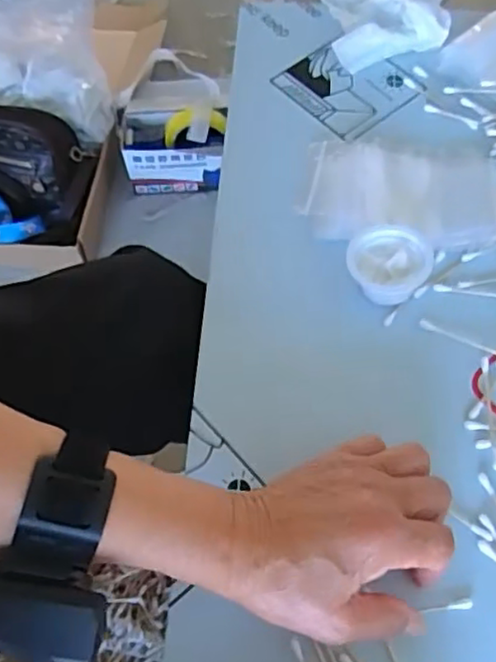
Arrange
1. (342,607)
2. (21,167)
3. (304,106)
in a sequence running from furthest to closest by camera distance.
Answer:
1. (21,167)
2. (304,106)
3. (342,607)

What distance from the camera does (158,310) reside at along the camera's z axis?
16.66 inches

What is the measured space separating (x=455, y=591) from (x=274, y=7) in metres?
0.489

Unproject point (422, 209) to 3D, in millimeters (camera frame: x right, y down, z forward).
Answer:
(125, -86, 453)

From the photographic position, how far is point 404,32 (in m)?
0.529

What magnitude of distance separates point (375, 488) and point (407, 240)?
0.180 metres

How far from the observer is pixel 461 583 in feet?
1.149

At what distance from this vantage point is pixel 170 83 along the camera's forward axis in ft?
3.501

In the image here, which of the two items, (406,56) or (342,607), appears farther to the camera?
(406,56)

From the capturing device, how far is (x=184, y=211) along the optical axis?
1.093m

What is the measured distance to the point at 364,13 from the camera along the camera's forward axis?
1.804 feet

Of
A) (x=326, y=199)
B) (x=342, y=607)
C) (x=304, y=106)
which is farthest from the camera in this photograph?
(x=304, y=106)

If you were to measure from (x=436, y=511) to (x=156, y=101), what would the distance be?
900 mm

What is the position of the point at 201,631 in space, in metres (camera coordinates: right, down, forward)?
(-0.025, 0.165, 0.353)

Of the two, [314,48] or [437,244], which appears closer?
[437,244]

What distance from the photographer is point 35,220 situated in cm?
94.9

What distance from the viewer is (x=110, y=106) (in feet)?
3.301

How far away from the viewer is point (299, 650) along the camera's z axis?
1.099 ft

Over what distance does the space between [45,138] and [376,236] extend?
2.156ft

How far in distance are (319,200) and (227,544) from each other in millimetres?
259

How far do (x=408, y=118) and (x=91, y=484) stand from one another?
380mm

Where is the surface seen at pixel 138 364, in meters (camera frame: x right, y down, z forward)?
(-0.067, 0.021, 0.407)

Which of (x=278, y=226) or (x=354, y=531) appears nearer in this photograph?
(x=354, y=531)
